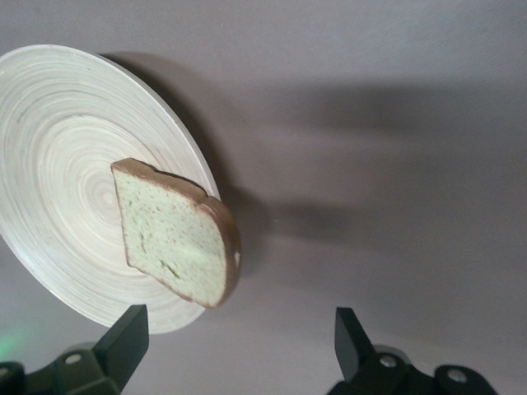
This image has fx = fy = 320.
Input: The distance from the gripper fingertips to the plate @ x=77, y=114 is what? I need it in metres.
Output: 0.255 metres.
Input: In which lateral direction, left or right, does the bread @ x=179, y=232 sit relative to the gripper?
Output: Left.
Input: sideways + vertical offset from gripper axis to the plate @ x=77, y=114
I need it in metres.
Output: 0.165 metres to the left, 0.123 metres up.
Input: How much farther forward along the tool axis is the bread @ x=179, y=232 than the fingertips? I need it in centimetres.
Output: 10.9 centimetres.
